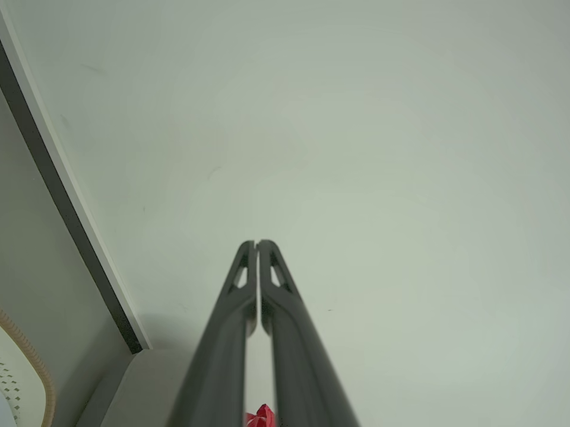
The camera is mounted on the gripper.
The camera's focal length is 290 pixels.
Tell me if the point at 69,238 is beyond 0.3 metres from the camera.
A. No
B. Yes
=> B
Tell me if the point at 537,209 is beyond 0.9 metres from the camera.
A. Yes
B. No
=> B
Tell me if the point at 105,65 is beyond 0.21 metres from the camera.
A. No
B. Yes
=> B
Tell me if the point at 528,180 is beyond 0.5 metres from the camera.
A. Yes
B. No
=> A
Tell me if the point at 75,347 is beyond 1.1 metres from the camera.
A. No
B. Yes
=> A
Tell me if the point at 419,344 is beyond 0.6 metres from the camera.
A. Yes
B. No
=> A
